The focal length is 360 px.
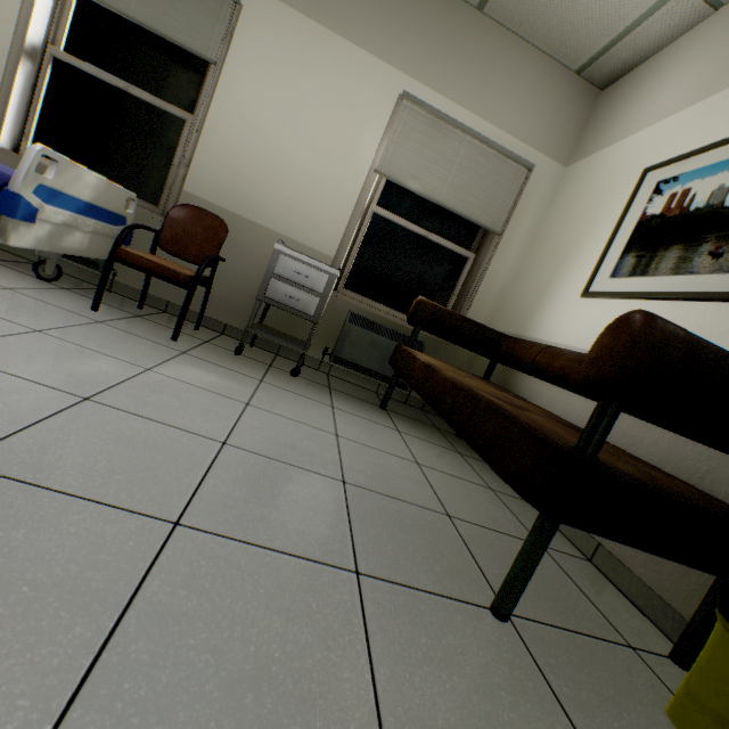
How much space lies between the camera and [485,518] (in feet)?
5.70

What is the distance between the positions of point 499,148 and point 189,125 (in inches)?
103

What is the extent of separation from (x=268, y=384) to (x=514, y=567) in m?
1.74

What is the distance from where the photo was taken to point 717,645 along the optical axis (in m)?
0.92

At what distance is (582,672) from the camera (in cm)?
101

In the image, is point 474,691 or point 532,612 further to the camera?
point 532,612

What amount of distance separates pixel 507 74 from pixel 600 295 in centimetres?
223

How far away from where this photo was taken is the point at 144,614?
0.68m

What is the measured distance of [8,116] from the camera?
108 inches

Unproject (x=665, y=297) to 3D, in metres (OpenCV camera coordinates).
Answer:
(1.56, -0.35, 1.89)

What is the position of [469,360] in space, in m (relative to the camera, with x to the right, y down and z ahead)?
(1.04, -0.04, 3.61)

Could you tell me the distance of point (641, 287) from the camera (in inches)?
81.5

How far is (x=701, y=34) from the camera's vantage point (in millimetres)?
2381

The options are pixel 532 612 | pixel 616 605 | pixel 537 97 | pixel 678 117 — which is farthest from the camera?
pixel 537 97

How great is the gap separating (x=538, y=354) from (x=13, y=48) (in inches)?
171

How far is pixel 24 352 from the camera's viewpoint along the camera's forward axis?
4.76 ft

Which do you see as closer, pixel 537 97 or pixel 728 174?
pixel 728 174

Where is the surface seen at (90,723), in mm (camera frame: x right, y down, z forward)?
(-383, 503, 510)

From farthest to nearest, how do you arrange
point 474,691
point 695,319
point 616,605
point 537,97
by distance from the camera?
1. point 537,97
2. point 695,319
3. point 616,605
4. point 474,691

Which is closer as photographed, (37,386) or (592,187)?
(37,386)

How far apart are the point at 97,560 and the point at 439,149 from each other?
11.5 feet

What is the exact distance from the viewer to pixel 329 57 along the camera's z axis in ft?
9.64

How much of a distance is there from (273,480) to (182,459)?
0.31 metres
